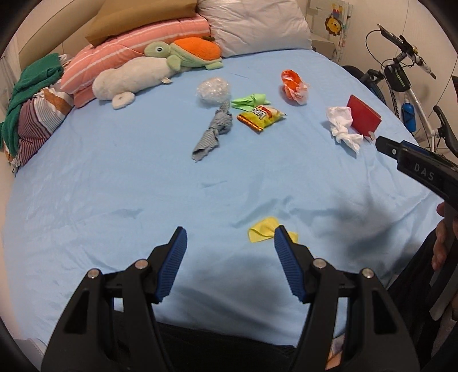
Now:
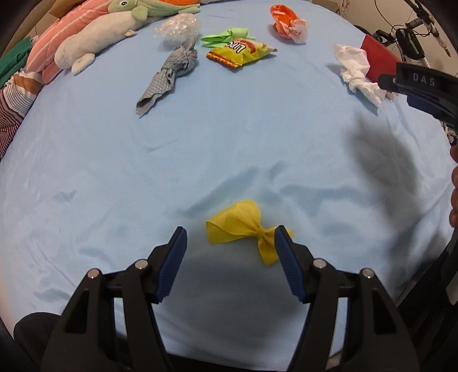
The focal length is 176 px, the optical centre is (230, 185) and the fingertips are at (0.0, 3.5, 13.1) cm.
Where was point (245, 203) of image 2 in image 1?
[270, 218]
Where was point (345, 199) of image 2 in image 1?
[330, 215]
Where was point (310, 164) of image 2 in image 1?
[308, 195]
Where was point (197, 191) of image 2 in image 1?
[241, 212]
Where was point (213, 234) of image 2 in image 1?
[253, 236]
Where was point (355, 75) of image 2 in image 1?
[340, 130]
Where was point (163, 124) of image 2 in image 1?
[215, 169]
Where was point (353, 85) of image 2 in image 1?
[338, 138]
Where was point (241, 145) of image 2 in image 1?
[266, 184]
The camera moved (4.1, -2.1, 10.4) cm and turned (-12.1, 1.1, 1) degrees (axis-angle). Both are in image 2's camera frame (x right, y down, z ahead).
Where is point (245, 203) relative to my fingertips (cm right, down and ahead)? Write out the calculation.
In image 1: (270, 218)
Lens distortion: small
Without the rotation = (270, 218) rotated by (12.1, -1.1, -1) degrees = (266, 180)
Parallax in y = 180 - 203 = -23 px
Pixels from centre = 180 - 185 = -5 px
Depth = (focal length * move down - pixels from centre * move ahead) / parallax = (176 * (-2.1) - (-5) * 10.4) / (-23) = (-369.6 - (-52)) / (-23) = -317.6 / (-23) = 13.8 cm
Right of the camera = (x - centre x) * depth / focal length = (245 - 230) * 13.8 / 176 = 1.2 cm
Down from the camera = (y - centre y) * depth / focal length = (203 - 185) * 13.8 / 176 = 1.4 cm
From the fingertips = (right, down, depth) - fingertips = (1.2, 1.4, 13.8) - (0.0, 3.5, 13.1) = (1.2, -2.1, 0.7) cm
Would the fingertips close on that exact spot? no
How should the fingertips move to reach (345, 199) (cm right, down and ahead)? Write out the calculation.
In image 1: (330, 215)
Lens distortion: too large to triangulate
Depth: about 14.4 cm
Right of the camera: about 11.2 cm
Down from the camera: about 1.3 cm
From the fingertips = (right, down, depth) - fingertips = (11.2, 1.3, 14.4) - (0.0, 3.5, 13.1) = (11.2, -2.2, 1.3) cm
Would the fingertips close on that exact spot? no
